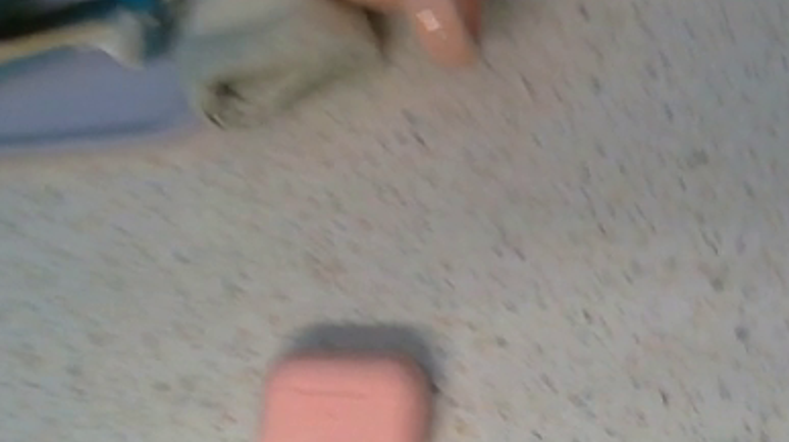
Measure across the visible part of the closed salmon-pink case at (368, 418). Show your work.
Real span ≈ 5.9 cm
Endpoints: (261, 406), (431, 426)
Apparent span = sqrt((431 - 261)^2 + (426 - 406)^2) = 171 px
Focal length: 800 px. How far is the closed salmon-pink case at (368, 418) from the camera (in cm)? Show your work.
Distance from the camera = focal length * real span / apparent span = 800 * 5.9 / 171 = 27.6 cm
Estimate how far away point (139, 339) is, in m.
0.318
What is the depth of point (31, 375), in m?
0.328
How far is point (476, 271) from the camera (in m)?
0.286
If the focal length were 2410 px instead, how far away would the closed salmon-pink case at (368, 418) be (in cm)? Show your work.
Distance from the camera = focal length * real span / apparent span = 2410 * 5.9 / 171 = 83.2 cm
